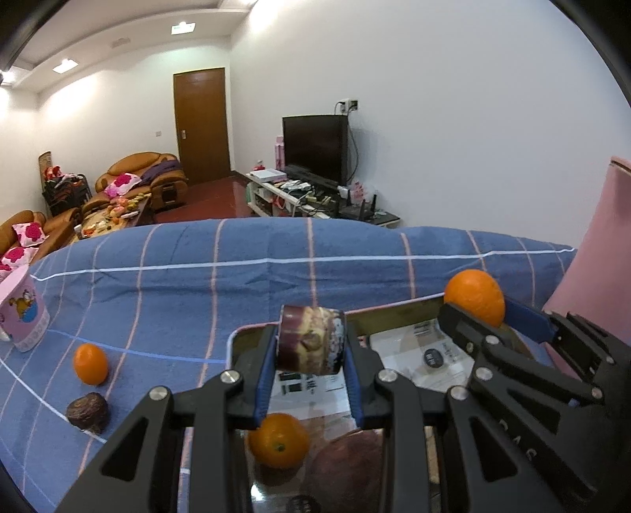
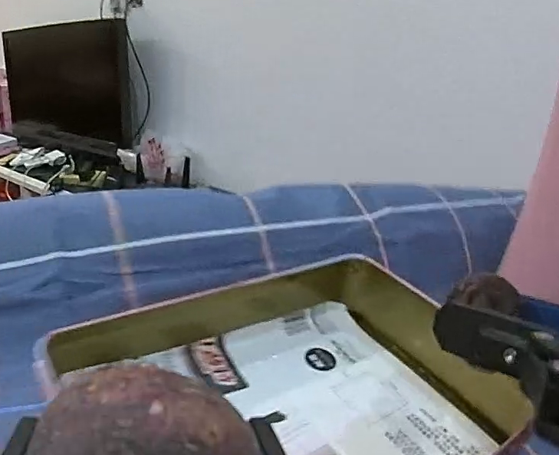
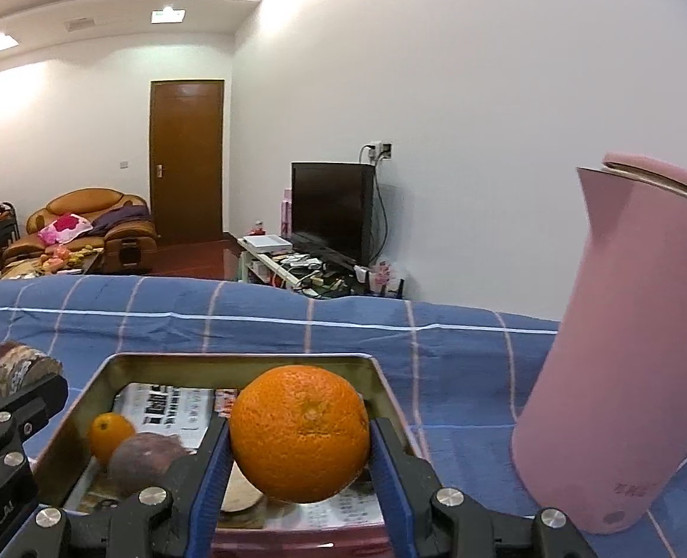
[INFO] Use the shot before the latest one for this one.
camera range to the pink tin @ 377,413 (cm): 23
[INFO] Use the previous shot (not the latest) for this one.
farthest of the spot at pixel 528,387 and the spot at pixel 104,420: spot at pixel 528,387
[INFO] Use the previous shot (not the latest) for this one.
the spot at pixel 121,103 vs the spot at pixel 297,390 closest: spot at pixel 297,390
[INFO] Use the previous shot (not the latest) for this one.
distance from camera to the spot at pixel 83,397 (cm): 8
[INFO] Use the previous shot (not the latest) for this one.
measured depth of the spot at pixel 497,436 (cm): 22
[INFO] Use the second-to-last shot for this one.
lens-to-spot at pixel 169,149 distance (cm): 157
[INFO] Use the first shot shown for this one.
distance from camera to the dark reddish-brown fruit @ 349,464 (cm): 8
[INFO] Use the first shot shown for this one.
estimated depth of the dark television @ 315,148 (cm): 150
